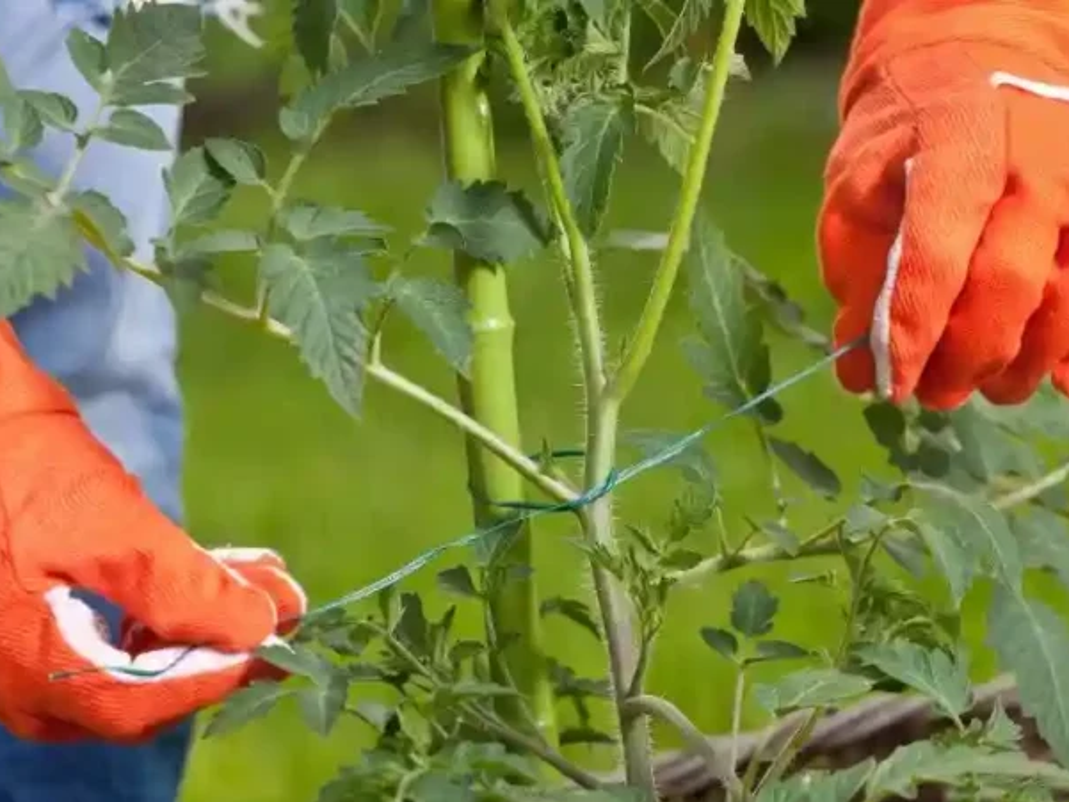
Query: How much distance lies between the green leaf near (726, 328) and the gardening glove near (24, 529), point to point?
Result: 212 millimetres
Query: What's the end-to-end length of the green leaf near (726, 328)?
Result: 62 millimetres
Query: The tied string near (522, 513) is how far from the camera?
Result: 768 millimetres
